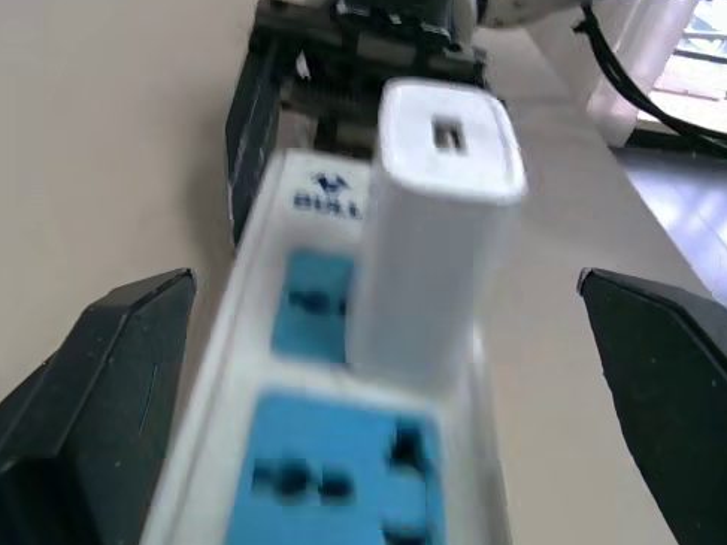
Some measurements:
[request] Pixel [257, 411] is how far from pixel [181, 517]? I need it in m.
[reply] 0.022 m
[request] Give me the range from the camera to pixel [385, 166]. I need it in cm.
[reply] 9.0 cm
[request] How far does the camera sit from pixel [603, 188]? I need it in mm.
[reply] 278 mm
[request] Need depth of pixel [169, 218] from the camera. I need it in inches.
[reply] 7.9 in
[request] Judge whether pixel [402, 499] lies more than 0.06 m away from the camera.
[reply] yes
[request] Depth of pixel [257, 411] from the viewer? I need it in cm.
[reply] 10.4 cm
